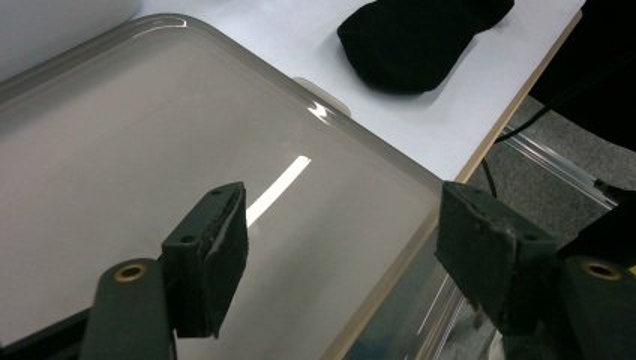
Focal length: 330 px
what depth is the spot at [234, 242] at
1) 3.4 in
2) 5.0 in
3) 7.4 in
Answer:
1)
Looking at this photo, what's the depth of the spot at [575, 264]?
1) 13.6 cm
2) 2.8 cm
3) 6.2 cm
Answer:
3)
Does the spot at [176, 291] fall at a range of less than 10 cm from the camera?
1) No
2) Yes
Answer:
2)
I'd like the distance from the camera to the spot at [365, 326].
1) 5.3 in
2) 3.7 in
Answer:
1)
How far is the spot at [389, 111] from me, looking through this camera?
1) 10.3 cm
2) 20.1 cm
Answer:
2)
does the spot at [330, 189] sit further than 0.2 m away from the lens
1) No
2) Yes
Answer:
1)
